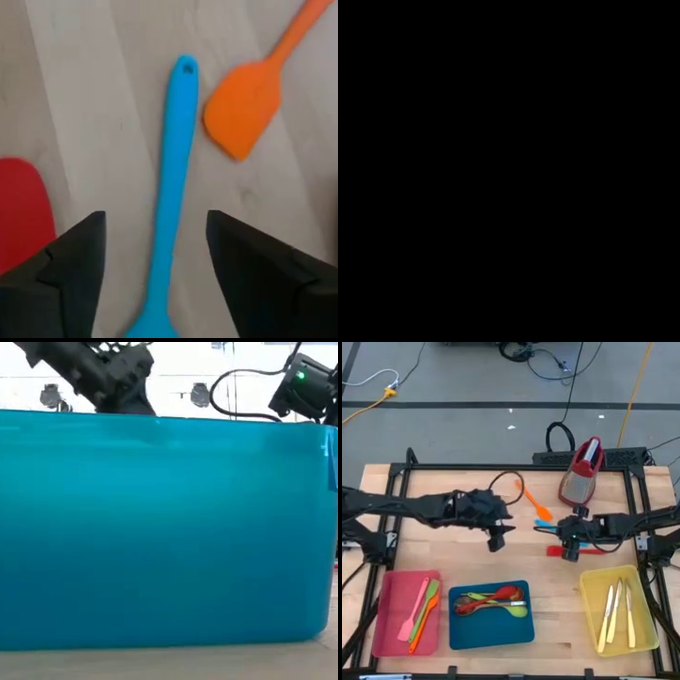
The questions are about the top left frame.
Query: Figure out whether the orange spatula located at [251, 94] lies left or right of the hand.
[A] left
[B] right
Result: B
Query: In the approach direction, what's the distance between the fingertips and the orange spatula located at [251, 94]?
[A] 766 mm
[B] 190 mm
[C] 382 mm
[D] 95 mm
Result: D
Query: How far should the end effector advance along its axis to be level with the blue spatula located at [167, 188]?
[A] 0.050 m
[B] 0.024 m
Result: A
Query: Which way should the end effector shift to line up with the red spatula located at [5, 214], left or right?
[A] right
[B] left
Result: B
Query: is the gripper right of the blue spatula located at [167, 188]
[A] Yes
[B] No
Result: B
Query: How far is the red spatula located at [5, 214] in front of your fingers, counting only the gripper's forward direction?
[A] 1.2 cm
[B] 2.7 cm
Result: B
